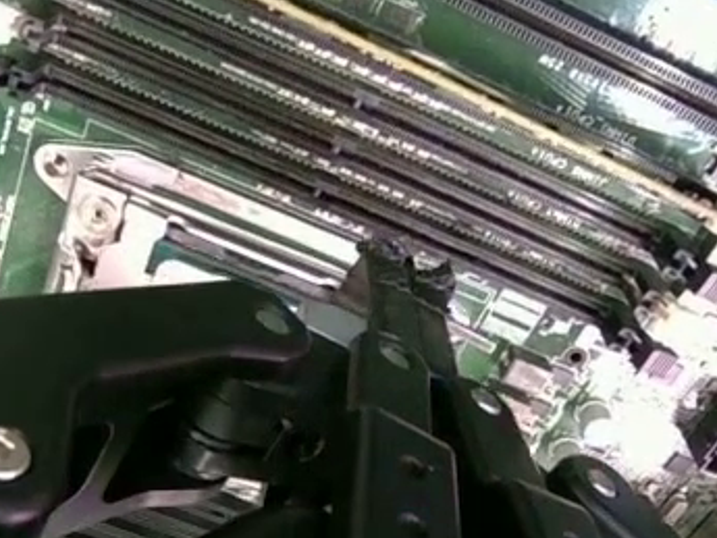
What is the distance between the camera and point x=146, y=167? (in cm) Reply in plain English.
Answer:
17.6 cm, roughly.
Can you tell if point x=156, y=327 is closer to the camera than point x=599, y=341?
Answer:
Yep
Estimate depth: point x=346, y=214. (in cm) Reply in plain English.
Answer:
Close to 17.9 cm.
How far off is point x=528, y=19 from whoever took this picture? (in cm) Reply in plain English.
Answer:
Estimated at 15.5 cm.
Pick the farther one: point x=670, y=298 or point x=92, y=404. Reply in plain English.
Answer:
Point x=670, y=298 is farther.
